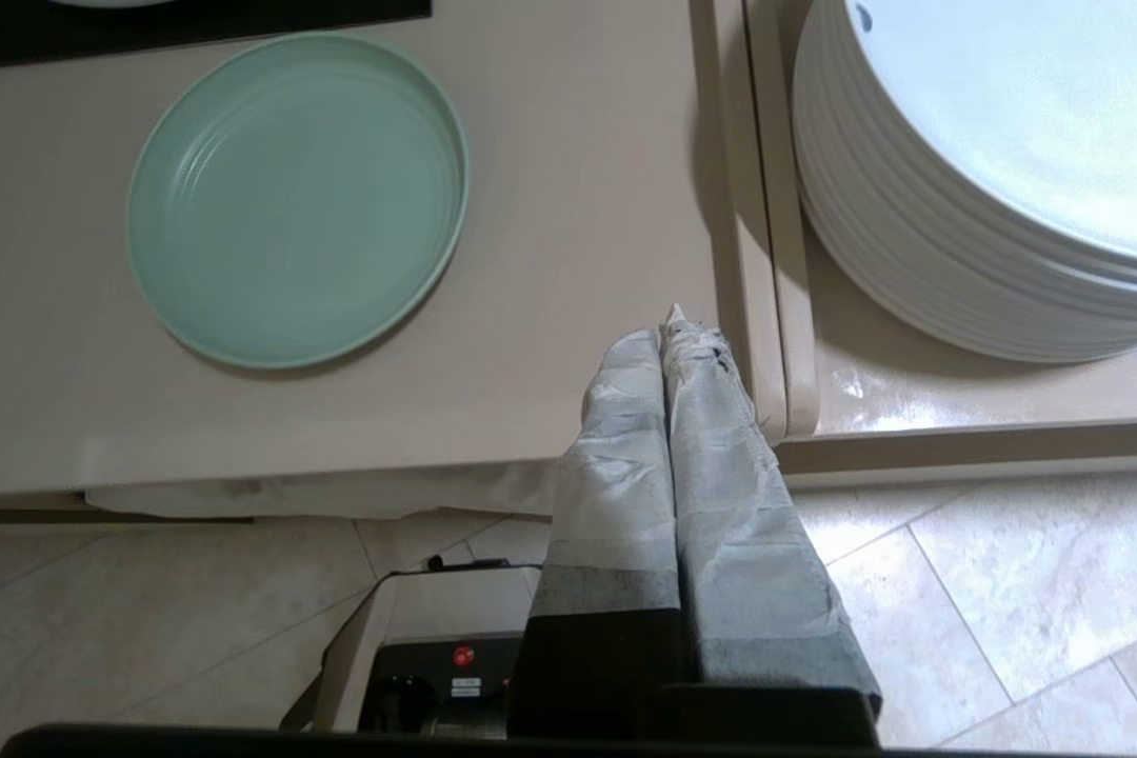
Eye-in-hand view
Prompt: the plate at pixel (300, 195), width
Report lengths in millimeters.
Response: roughly 185 mm

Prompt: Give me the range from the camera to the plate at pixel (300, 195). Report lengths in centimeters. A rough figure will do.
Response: roughly 36 cm

